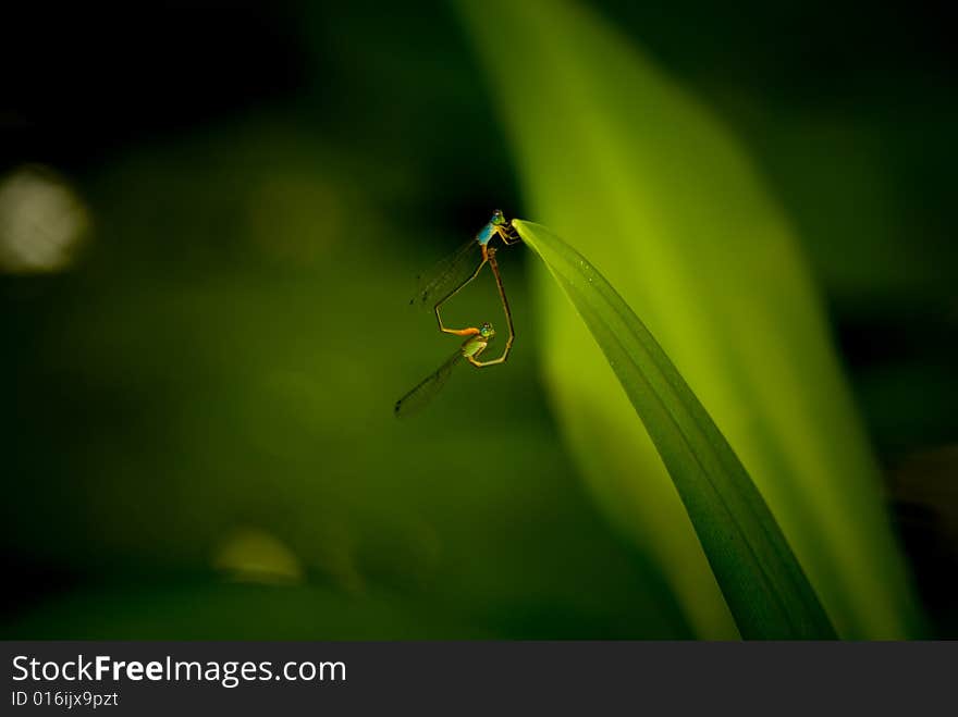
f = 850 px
Give me the longest visible dimension of the mating damselfly pair. Answer in metres. 0.032
How wide should I open the fingers to get around the mating damselfly pair in metres? 0.015
